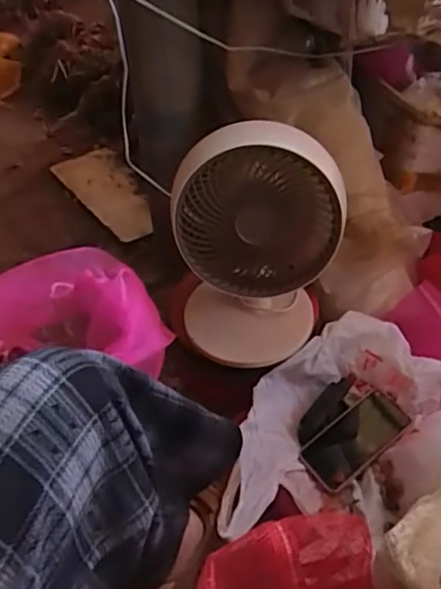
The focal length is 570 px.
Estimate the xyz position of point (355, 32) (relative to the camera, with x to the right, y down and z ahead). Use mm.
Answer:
(213, -414, 850)

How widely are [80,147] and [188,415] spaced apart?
138.3 centimetres

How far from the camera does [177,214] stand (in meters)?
0.758

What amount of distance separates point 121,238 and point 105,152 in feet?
1.471

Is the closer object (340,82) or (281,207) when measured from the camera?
(281,207)

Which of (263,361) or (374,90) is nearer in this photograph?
(263,361)

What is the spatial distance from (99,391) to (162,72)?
2.413 feet

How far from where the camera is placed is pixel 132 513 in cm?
44.6

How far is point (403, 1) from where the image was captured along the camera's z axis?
2.753 feet

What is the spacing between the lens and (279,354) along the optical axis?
2.916 ft

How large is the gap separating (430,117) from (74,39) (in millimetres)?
1376

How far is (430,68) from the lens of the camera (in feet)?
4.880

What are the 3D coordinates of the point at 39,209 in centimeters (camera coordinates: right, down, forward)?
(-52.0, -24.7, 163.9)

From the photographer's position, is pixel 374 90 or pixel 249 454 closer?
pixel 249 454

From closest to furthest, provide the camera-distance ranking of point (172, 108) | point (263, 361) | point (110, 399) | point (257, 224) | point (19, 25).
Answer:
point (110, 399) → point (257, 224) → point (263, 361) → point (172, 108) → point (19, 25)

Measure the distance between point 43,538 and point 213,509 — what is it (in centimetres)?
41.5

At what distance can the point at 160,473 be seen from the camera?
2.014 feet

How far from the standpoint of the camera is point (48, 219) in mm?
1580

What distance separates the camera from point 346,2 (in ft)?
2.709

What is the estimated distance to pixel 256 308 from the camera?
0.938 m

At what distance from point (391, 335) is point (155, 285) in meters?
0.568

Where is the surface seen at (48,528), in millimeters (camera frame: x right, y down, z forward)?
(-110, 149, 393)

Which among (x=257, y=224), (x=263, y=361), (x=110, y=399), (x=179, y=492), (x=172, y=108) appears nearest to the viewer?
(x=110, y=399)
